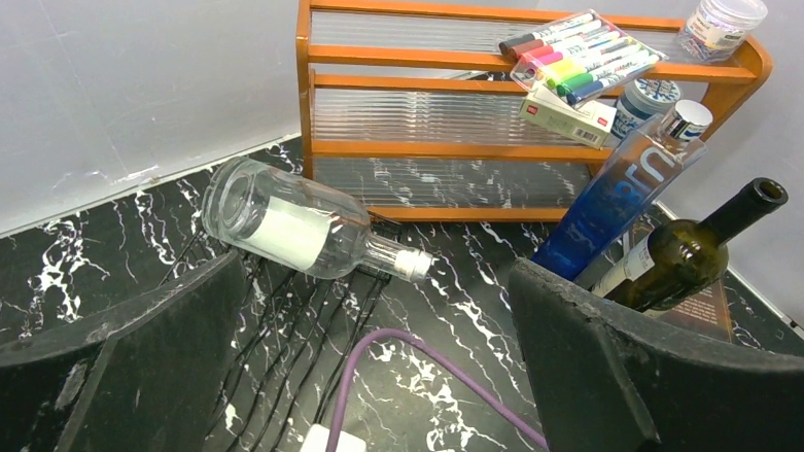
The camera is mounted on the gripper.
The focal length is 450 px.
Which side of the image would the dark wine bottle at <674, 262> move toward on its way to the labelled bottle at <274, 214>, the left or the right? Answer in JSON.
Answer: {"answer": "left"}
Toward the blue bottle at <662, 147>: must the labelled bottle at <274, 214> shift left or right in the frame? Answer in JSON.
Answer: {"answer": "right"}
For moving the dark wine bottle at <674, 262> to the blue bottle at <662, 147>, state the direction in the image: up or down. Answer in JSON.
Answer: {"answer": "up"}
